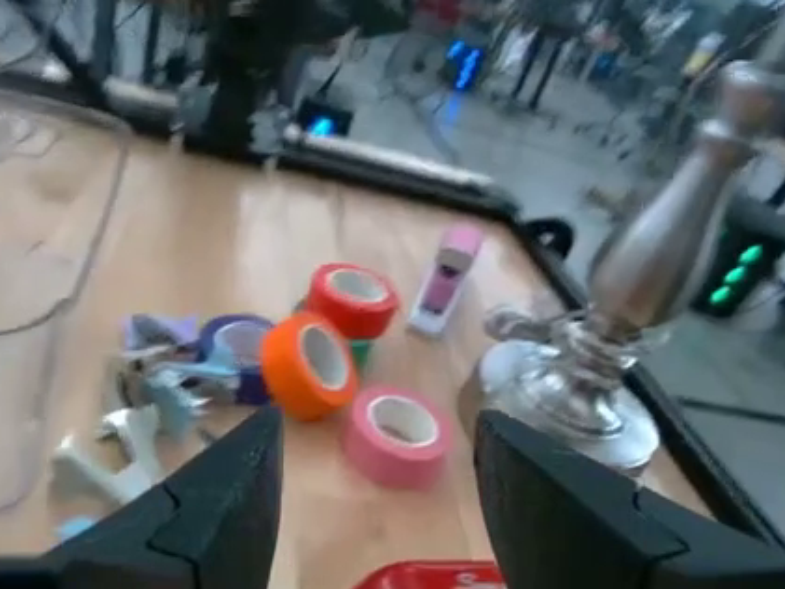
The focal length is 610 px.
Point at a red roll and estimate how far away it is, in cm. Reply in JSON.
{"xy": [353, 299], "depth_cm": 40.6}
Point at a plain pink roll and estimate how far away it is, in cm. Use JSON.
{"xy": [407, 466], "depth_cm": 33.3}
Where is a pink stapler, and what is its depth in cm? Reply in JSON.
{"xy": [439, 291], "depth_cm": 48.2}
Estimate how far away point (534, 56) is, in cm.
461.0
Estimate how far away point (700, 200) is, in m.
0.319
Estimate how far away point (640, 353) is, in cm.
37.8
